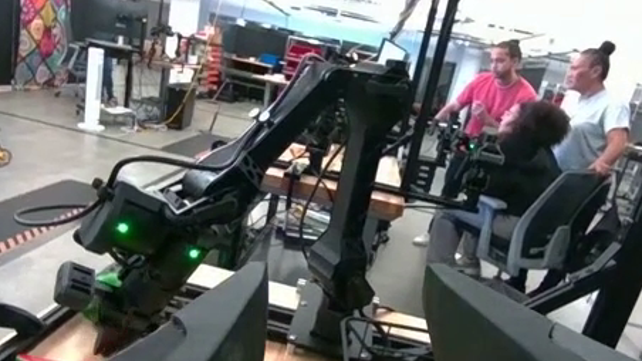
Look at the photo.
Operator: Quick one: depth of point (x=477, y=326), in centimetres? Return JSON.
Robot: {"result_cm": 8}
Operator: What's the depth of point (x=475, y=294) in this frame, in centimetres? Return JSON.
Robot: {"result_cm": 9}
Operator: How much further from the camera does point (x=127, y=43) appear to be than point (x=547, y=213), in centimetres? Return JSON.
Robot: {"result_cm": 301}
Operator: Which is nearer to us in this shot, point (x=56, y=4) or point (x=4, y=196)? Return JSON.
Robot: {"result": "point (x=4, y=196)"}
Operator: In this picture, how far from the camera is point (x=401, y=286), in centimetres? Return JSON.
Robot: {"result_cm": 289}
